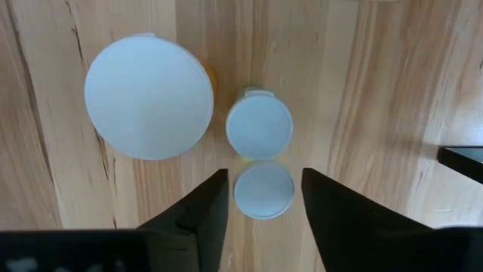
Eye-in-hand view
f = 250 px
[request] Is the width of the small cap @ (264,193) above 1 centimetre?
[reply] Yes
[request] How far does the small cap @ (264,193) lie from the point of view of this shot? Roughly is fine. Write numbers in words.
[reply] Ten centimetres
